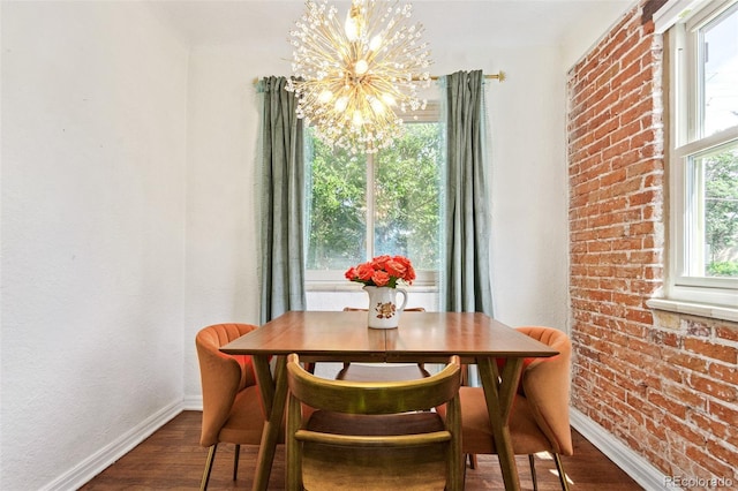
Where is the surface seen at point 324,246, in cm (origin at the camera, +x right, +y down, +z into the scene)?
(-34, 0, 287)

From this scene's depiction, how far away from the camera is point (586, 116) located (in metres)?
2.48

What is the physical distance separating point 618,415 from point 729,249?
3.43 ft

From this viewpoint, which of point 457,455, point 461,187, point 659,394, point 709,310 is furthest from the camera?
point 461,187

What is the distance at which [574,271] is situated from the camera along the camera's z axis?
2605 millimetres

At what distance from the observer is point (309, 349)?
1293 millimetres

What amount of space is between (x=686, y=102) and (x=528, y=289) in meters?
1.45

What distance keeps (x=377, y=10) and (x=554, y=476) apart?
110 inches

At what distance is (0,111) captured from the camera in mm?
1452

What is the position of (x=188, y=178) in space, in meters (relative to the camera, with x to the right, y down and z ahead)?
(-1.36, -0.51, 2.84)

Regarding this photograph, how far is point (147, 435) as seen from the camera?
2.30 meters

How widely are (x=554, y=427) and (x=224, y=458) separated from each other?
1682 millimetres

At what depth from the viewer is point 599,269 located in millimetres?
2299

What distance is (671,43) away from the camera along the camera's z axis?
1800 millimetres

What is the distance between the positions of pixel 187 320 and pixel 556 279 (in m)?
2.74

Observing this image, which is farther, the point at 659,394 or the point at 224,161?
the point at 224,161

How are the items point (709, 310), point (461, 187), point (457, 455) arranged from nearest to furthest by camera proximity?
point (457, 455) < point (709, 310) < point (461, 187)

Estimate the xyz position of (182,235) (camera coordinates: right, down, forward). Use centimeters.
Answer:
(-138, -7, 280)

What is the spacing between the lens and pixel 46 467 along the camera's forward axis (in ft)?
5.36

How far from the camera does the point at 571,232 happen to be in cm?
267

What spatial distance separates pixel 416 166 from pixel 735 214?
1792 millimetres

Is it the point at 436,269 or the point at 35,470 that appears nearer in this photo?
the point at 35,470

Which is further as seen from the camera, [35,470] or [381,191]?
[381,191]
